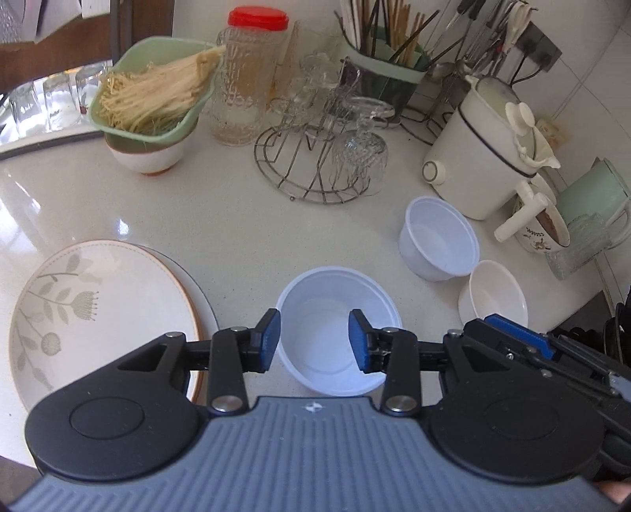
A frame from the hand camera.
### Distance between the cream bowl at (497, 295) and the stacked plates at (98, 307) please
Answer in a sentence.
distance from the cream bowl at (497, 295) to the stacked plates at (98, 307) is roughly 47.6 cm

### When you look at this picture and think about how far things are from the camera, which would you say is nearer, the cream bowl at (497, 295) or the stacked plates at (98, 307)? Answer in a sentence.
Of the cream bowl at (497, 295) and the stacked plates at (98, 307), the camera is closer to the stacked plates.

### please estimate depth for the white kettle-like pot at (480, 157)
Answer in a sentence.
The white kettle-like pot at (480, 157) sits 36.4 cm from the camera.

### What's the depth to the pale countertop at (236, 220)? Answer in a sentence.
In camera coordinates, the pale countertop at (236, 220) has a depth of 32.4 cm.

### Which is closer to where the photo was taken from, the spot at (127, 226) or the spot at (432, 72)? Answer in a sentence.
Checking the spot at (127, 226) against the spot at (432, 72), the one with less depth is the spot at (127, 226).

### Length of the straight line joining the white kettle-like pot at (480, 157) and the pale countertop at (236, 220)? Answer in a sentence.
As the crow flies, the white kettle-like pot at (480, 157) to the pale countertop at (236, 220) is 34.4 cm.

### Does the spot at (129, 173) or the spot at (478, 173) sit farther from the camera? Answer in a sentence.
Between the spot at (129, 173) and the spot at (478, 173), the greater distance from the camera belongs to the spot at (478, 173).

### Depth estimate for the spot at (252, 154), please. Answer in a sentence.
The estimated depth of the spot at (252, 154) from the camera is 38.5 cm.

